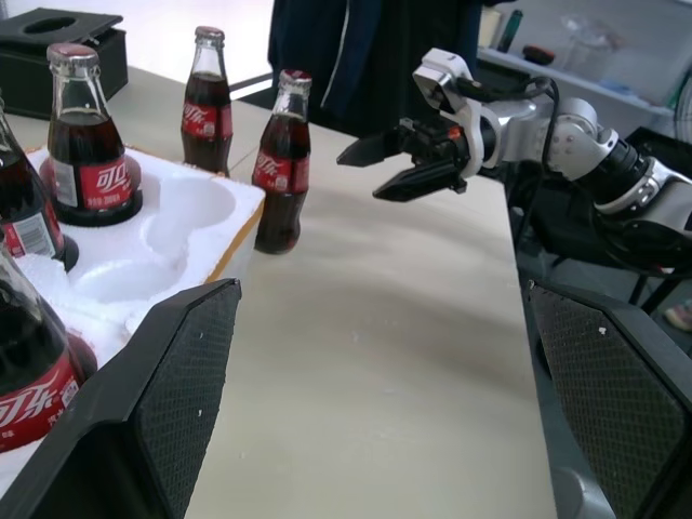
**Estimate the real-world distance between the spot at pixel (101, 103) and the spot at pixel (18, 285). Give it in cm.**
approx 18.0 centimeters

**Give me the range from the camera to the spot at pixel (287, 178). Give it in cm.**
40.2 centimeters, roughly.

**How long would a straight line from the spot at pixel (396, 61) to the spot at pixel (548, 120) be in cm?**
Roughly 46.8 centimeters.

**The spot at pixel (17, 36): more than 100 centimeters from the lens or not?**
No

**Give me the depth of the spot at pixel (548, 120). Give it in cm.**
It's 39.2 centimeters away.

